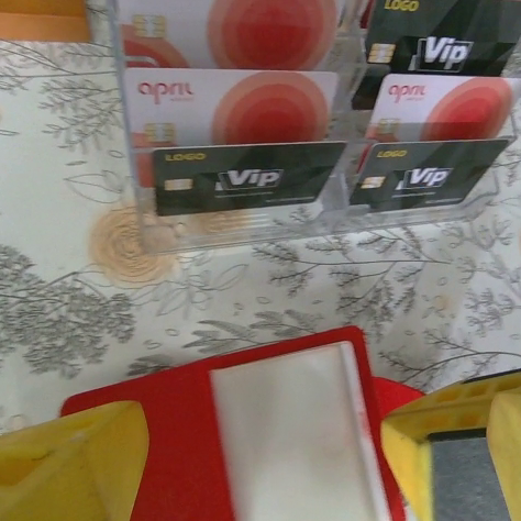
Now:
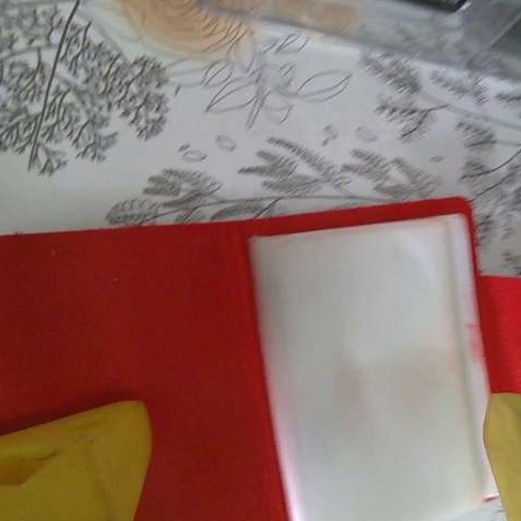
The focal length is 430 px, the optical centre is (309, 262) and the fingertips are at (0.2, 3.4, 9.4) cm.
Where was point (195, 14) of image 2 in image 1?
[142, 259]
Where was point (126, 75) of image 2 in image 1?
[107, 308]
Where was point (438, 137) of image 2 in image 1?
[316, 286]
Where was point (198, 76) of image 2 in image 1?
[150, 296]
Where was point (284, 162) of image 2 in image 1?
[210, 333]
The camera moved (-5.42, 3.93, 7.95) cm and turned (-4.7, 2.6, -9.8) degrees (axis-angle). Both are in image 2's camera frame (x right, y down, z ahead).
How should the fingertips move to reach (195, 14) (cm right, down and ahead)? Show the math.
Same point in image 1: (142, 259)
Lens distortion: small
Corrected for the turn = (142, 259) rotated by (4.7, -2.6, 9.8) degrees = (124, 193)
Parallax in y = 193 - 14 = 179 px
Pixels from centre = 193 - 262 = -69 px
Depth = (focal length · move down - pixels from centre · move ahead) / parallax = (430 · 3.93 - (-69) · 7.95) / 179 = (1689.9 - (-548.55)) / 179 = 2238.45 / 179 = 12.5 cm
Right of the camera = (x - centre x) · depth / focal length = (195 - 309) · 12.5 / 430 = -3.3 cm
Down from the camera = (y - centre y) · depth / focal length = (14 - 262) · 12.5 / 430 = -7.2 cm
Offset = (right, down, depth) - fingertips = (-3.3, -7.2, 12.5) - (0.2, 3.4, 9.4) = (-3.5, -10.6, 3.1) cm
Between the fingers? no
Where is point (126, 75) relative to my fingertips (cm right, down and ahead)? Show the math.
Same point in image 1: (107, 308)
Lens distortion: small
Corrected for the turn = (107, 308) rotated by (4.7, -2.6, 9.8) degrees = (81, 236)
Parallax in y = 236 - 75 = 161 px
Pixels from centre = 236 - 262 = -26 px
Depth = (focal length · move down - pixels from centre · move ahead) / parallax = (430 · 3.93 - (-26) · 7.95) / 161 = (1689.9 - (-206.7)) / 161 = 1896.6 / 161 = 11.8 cm
Right of the camera = (x - centre x) · depth / focal length = (126 - 309) · 11.8 / 430 = -5.0 cm
Down from the camera = (y - centre y) · depth / focal length = (75 - 262) · 11.8 / 430 = -5.1 cm
Offset = (right, down, depth) - fingertips = (-5.0, -5.1, 11.8) - (0.2, 3.4, 9.4) = (-5.2, -8.5, 2.4) cm
Between the fingers? no
